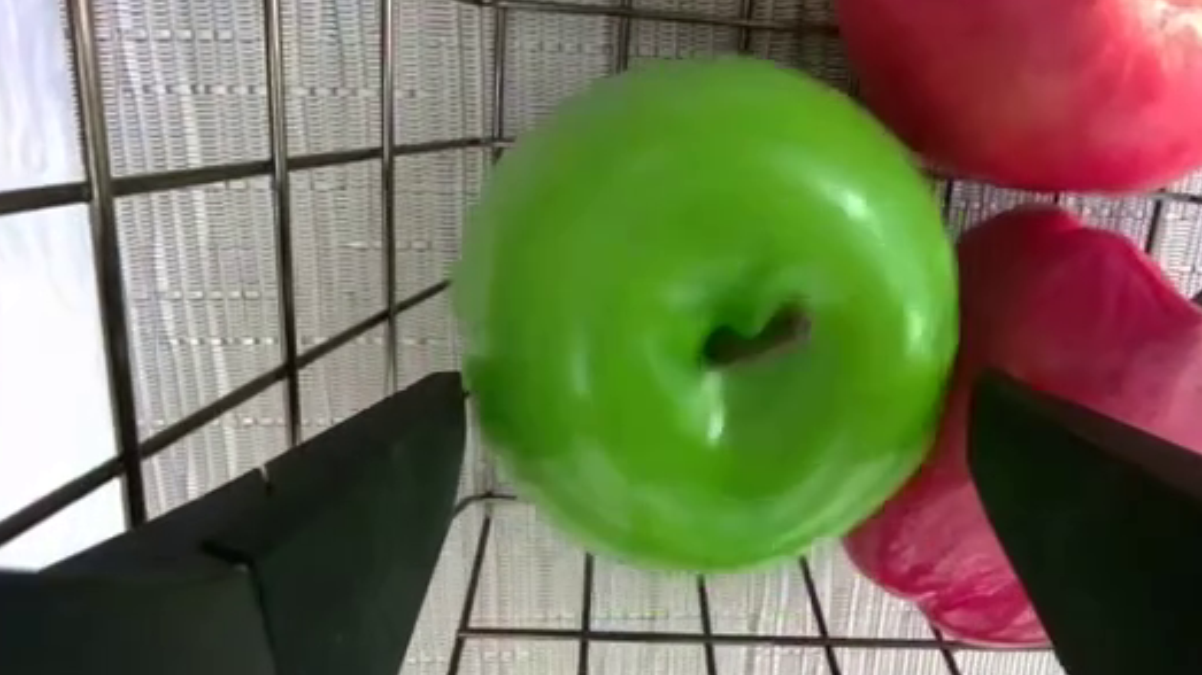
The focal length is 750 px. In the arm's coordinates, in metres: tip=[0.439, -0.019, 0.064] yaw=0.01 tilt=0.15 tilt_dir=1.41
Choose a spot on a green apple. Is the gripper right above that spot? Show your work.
Green apple: pixel (706, 308)
Where the gripper would land: (731, 409)
Offset right in the picture ≈ -0.005 m
Offset up in the picture ≈ 0.017 m
Picture right, in the arm's axes = (cos(yaw), sin(yaw)) = (cos(0.01), sin(0.01)) = (1.000, 0.010)
Picture up, in the arm's axes = (-sin(yaw), cos(yaw)) = (-0.010, 1.000)
Move = offset right × picture right + offset up × picture up = -0.005 × (1.000, 0.010) + 0.017 × (-0.010, 1.000) = (-0.005, 0.017) m
New position = tip + move = (0.439, -0.019) + (-0.005, 0.017) = (0.434, -0.002) m
Distance to move = √((-0.005)² + 0.017²) = 0.018 m
Lined up (within 0.02 m)? 0.018 < 0.02, so yes
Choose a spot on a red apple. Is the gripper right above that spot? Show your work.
Red apple: pixel (1113, 17)
Where the gripper would land: (731, 409)
Offset right in the picture ≈ 0.049 m
Offset up in the picture ≈ 0.055 m
Picture right, in the arm's axes = (cos(yaw), sin(yaw)) = (cos(0.01), sin(0.01)) = (1.000, 0.010)
Picture up, in the arm's axes = (-sin(yaw), cos(yaw)) = (-0.010, 1.000)
Move = offset right × picture right + offset up × picture up = 0.049 × (1.000, 0.010) + 0.055 × (-0.010, 1.000) = (0.048, 0.055) m
New position = tip + move = (0.439, -0.019) + (0.048, 0.055) = (0.487, 0.036) m
Distance to move = √(0.048² + 0.055²) = 0.073 m
Lined up (within 0.02 m)? 0.073 ≥ 0.02, so no
